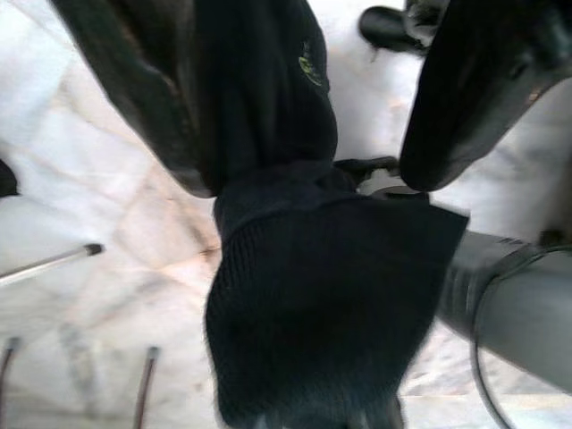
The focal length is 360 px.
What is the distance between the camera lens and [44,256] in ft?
2.92

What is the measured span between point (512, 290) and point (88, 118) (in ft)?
2.76

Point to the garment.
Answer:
[269,98]

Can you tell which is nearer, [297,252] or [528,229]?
[297,252]

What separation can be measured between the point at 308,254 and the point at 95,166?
86.9 centimetres

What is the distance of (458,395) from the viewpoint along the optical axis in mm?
1039

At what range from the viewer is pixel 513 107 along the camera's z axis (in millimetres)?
66

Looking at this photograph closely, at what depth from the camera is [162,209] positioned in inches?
33.40

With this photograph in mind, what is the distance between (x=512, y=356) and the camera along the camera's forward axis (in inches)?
9.23

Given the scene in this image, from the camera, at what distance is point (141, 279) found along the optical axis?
911 millimetres

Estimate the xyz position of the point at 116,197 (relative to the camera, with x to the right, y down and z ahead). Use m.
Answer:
(-0.400, -0.055, 0.838)

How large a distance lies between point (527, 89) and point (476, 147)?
0.01 metres

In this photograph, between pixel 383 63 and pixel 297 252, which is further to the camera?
pixel 383 63

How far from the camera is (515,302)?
8.96 inches

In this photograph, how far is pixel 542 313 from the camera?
0.21m

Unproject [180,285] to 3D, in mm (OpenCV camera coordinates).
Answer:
(-273, 167, 920)

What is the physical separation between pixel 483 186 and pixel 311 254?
892 millimetres
